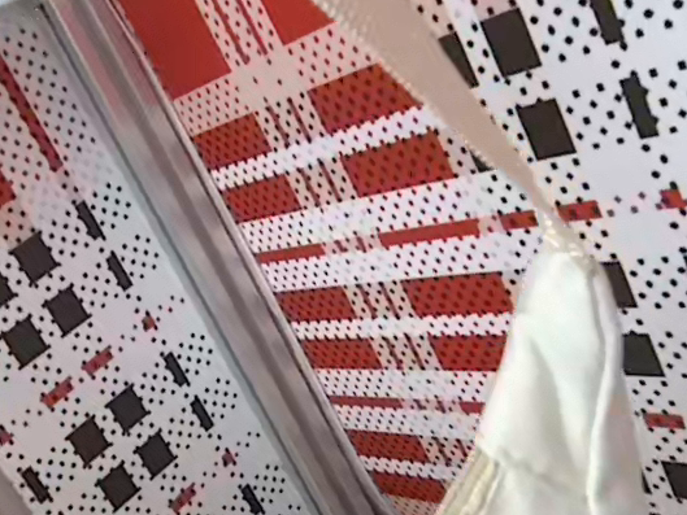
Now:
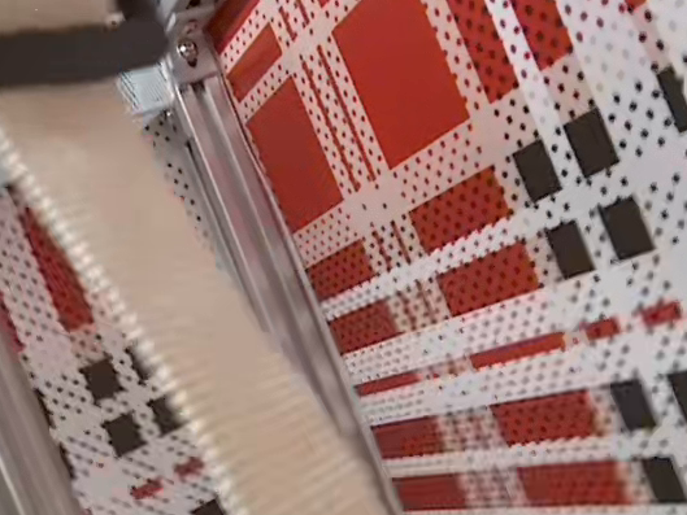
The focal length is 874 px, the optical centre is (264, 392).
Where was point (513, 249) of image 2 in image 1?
[425, 138]
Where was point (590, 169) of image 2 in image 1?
[509, 68]
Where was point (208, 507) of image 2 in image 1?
[122, 398]
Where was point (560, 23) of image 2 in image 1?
out of view
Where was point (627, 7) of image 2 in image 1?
out of view
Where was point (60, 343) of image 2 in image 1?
out of view
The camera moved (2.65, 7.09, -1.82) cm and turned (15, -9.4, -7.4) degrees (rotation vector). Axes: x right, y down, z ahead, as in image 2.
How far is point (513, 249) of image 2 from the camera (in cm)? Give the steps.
In image 1: (425, 138)
Lens distortion: small, but non-square pixels can throw off triangulation
Depth by eye: about 39.8 cm
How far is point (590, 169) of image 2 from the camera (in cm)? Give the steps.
In image 1: (509, 68)
Lens distortion: small, but non-square pixels can throw off triangulation
Depth by eye: about 34.6 cm
